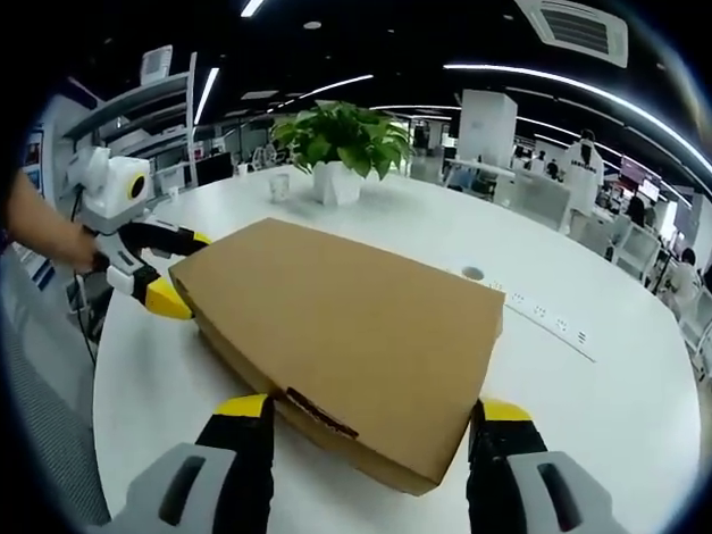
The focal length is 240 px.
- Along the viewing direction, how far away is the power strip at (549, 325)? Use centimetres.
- Around 25 cm.
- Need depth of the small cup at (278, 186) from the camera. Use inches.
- Around 28 in.
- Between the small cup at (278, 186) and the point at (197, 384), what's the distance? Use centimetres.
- Around 64 cm.
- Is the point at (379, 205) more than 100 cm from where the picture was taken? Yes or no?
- No.
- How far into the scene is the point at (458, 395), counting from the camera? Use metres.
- Around 0.09 m.
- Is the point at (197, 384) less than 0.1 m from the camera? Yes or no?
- No.
